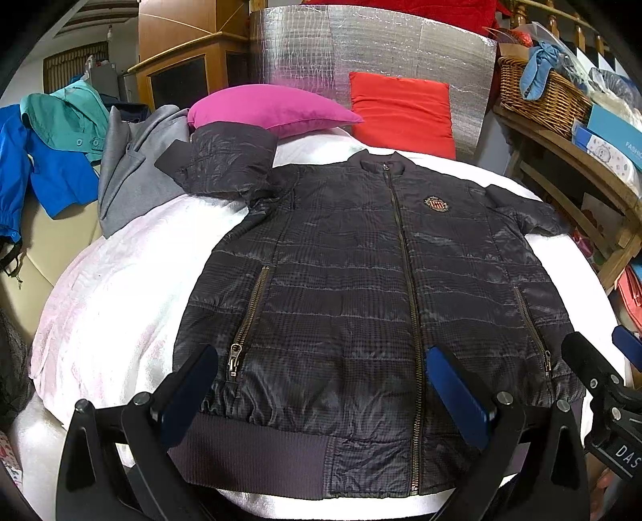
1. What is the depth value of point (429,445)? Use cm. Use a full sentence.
The z-distance from the camera to point (429,445) is 14.9 cm.
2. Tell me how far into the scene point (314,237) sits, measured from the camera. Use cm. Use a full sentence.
The estimated depth of point (314,237) from the camera is 32.8 cm.
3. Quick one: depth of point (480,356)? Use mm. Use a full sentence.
The distance from the camera to point (480,356) is 194 mm.
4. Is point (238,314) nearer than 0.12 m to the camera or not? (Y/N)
N
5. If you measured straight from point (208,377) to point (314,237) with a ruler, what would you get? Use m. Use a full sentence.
The real-world distance between point (208,377) and point (314,237) is approximately 0.257 m.
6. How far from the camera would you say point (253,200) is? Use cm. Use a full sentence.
Seen from the camera, point (253,200) lies at a depth of 34.7 cm.
